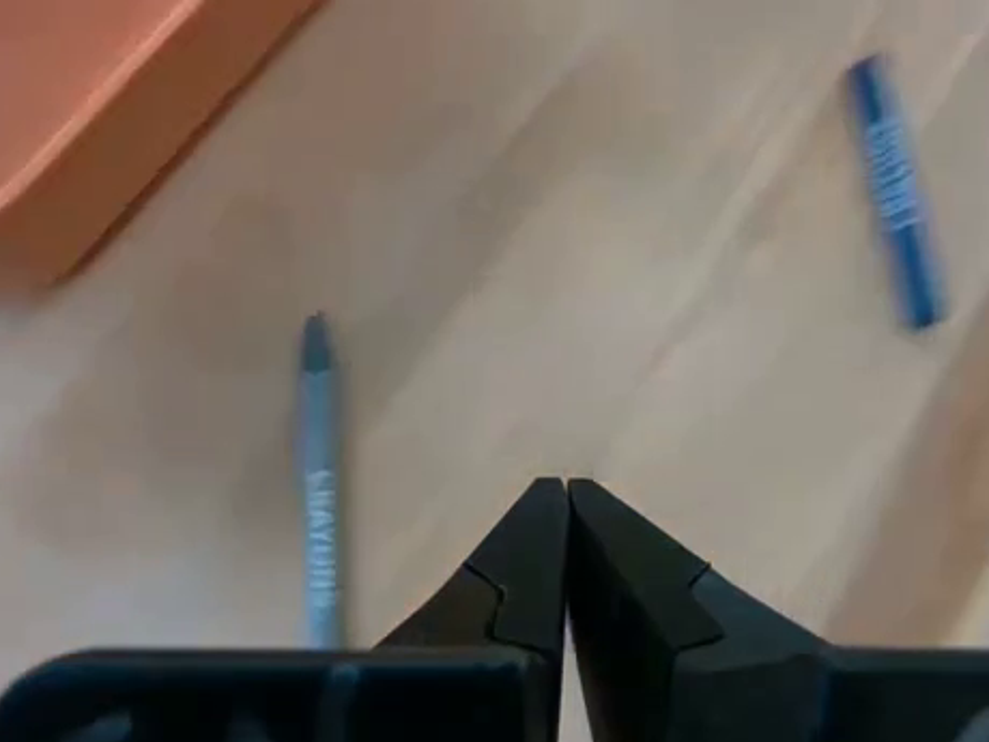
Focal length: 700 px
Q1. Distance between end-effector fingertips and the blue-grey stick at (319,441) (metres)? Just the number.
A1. 0.087

